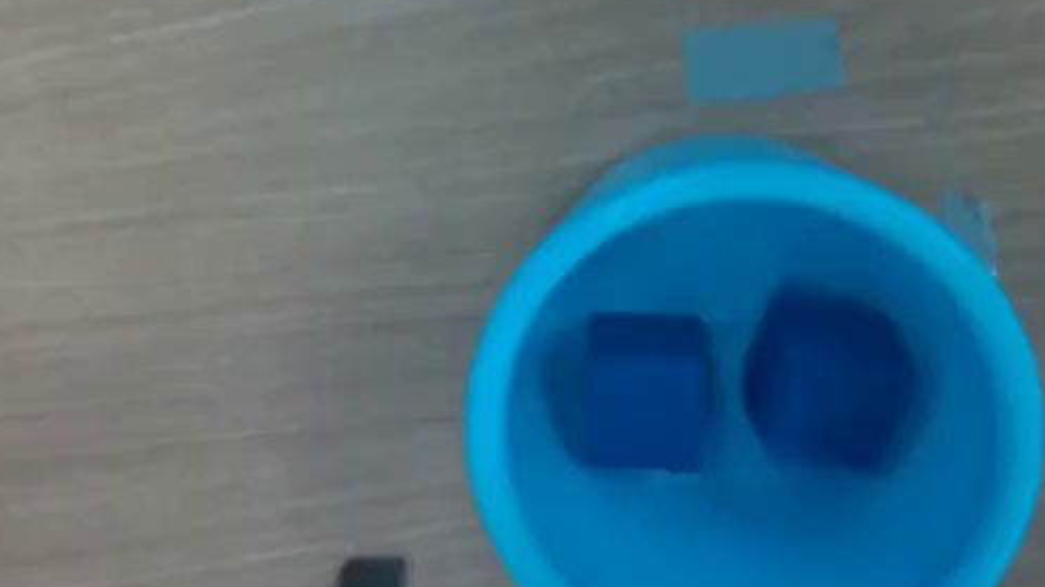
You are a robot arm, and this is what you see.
Q1. Ranking the objects by how close they appear to the image's bottom edge, closest first, does the blue cup rank above the dark-blue cube seen at (645, 395)?
A1. Yes

Q2. To get the blue cup out of the picture by the shortest sideways route, do I slide it left or right?
A2. Right

Q3. Is the blue cup closer to the left or right edge of the photo?
A3. Right

